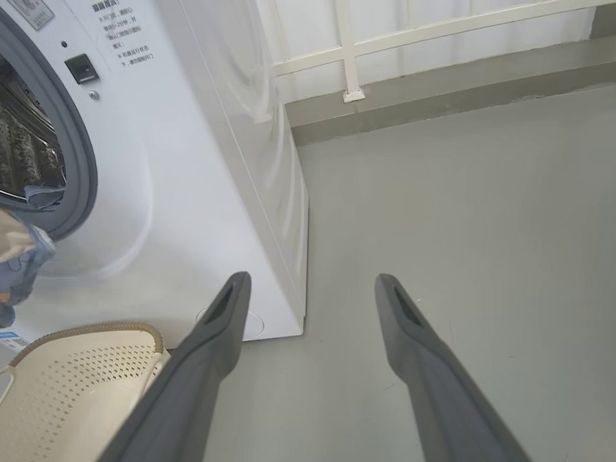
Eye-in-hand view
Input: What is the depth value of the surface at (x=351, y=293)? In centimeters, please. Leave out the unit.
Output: 59.2
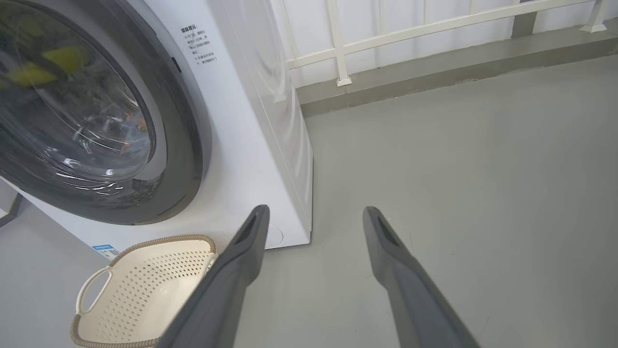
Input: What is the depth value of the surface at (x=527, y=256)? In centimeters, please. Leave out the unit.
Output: 45.2
